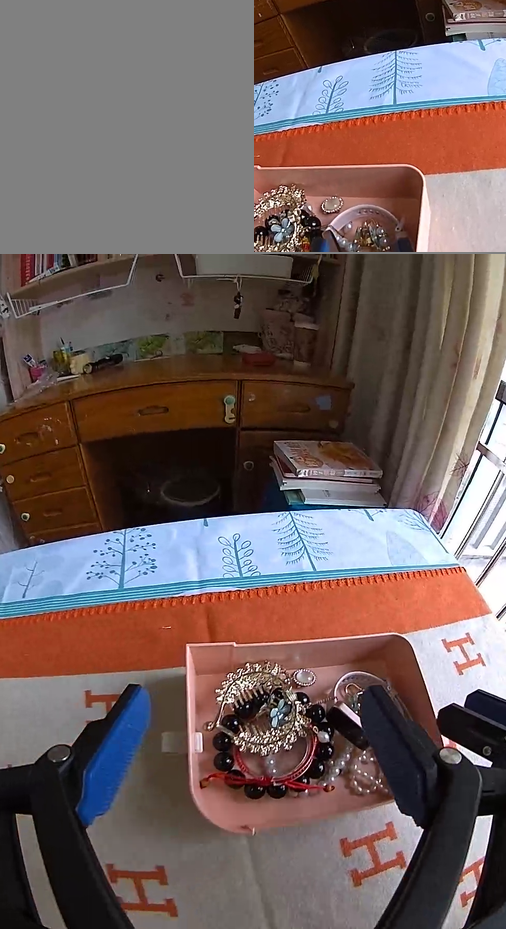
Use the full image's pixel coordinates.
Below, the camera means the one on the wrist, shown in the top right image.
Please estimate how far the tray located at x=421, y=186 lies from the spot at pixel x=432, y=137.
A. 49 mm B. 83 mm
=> B. 83 mm
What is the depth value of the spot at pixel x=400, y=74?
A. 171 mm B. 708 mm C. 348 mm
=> C. 348 mm
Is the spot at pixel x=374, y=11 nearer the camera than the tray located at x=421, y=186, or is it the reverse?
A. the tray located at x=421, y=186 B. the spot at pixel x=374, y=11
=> A. the tray located at x=421, y=186
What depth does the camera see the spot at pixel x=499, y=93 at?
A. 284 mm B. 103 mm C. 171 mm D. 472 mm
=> A. 284 mm
